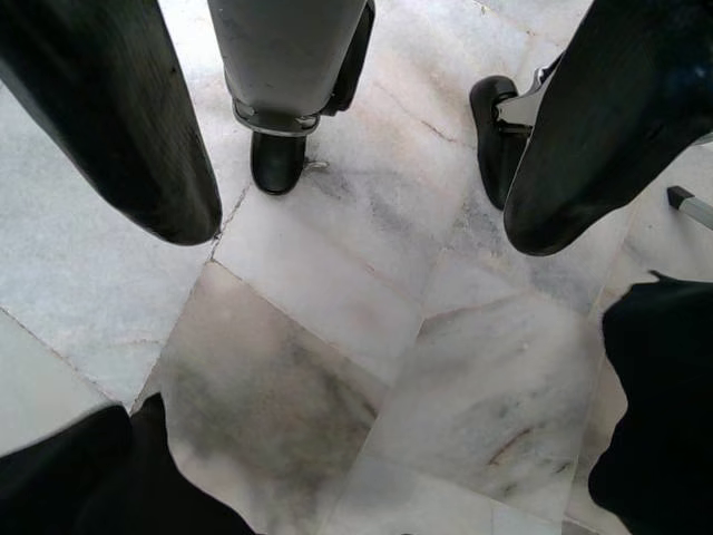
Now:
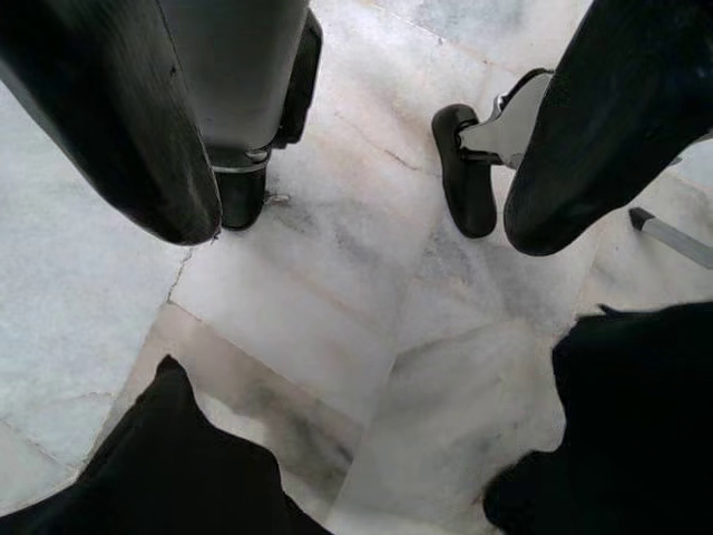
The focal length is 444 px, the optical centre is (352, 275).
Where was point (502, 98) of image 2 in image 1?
[543, 71]
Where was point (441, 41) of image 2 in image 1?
[484, 10]
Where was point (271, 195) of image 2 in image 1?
[310, 162]
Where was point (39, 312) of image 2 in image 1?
[96, 264]
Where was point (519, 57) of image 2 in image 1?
[565, 28]
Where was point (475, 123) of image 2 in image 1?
[514, 95]
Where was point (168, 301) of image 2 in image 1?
[211, 259]
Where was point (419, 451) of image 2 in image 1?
[440, 412]
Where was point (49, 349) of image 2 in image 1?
[105, 298]
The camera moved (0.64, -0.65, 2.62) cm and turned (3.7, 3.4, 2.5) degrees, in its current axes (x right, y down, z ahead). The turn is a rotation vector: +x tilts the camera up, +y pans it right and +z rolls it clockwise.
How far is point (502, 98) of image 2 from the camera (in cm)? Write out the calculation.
In image 1: (543, 71)
Lens distortion: small
With the camera's turn undone = (543, 71) rotated by (-3.7, -3.4, -2.5) degrees = (500, 102)
Disparity in y = 102 - 98 = 4 px, too small to triangulate
Depth: about 48.9 cm
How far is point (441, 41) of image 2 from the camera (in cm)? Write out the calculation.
In image 1: (484, 10)
Lens distortion: small
With the camera's turn undone = (484, 10) rotated by (-3.7, -3.4, -2.5) degrees = (441, 46)
Disparity in y = 46 - 41 = 5 px, too small to triangulate
Depth: about 61.4 cm
